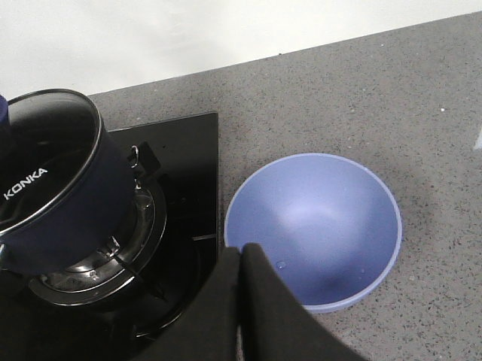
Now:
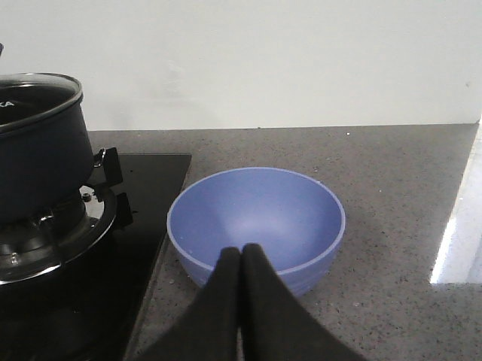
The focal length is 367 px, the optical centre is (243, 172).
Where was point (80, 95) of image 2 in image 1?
[102, 123]
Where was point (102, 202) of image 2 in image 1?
[148, 192]
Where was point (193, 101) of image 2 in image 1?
[202, 41]
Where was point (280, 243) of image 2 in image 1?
[331, 219]
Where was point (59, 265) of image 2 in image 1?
[134, 276]
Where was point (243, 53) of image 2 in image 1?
out of view
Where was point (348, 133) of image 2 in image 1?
[382, 44]
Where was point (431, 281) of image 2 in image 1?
out of view
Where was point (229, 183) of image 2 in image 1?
[272, 174]
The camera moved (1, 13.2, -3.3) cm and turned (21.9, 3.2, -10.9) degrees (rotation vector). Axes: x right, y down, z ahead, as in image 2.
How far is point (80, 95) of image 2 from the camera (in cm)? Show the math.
In image 1: (102, 123)
Lens distortion: small
Without the rotation = (102, 123) rotated by (-21.9, -3.2, 10.9) degrees = (75, 236)
Parallax in y = 236 - 95 = 141 px
Pixels from centre = 236 - 172 = 64 px
Depth = (focal length × move down - pixels from centre × move ahead) / parallax = (367 × 13.2 - 64 × (-3.3)) / 141 = (4844.4 - (-211.2)) / 141 = 5055.6 / 141 = 35.9 cm
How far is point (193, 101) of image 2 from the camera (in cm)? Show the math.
In image 1: (202, 41)
Lens distortion: small
Without the rotation = (202, 41) rotated by (-21.9, -3.2, 10.9) degrees = (195, 178)
Parallax in y = 178 - 101 = 77 px
Pixels from centre = 178 - 172 = 6 px
Depth = (focal length × move down - pixels from centre × move ahead) / parallax = (367 × 13.2 - 6 × (-3.3)) / 77 = (4844.4 - (-19.8)) / 77 = 4864.2 / 77 = 63.2 cm
